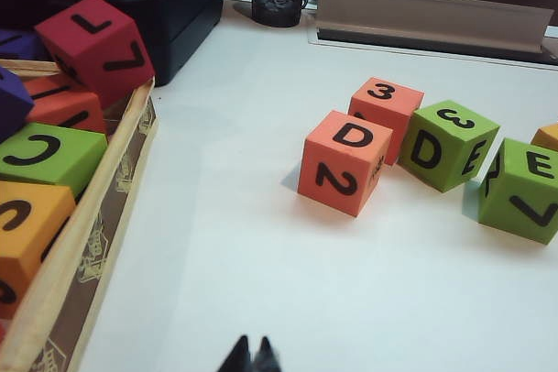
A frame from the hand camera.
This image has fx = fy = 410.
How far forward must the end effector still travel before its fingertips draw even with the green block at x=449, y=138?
23.4 centimetres

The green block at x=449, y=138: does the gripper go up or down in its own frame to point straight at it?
down

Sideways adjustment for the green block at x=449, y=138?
right by 12.6 centimetres

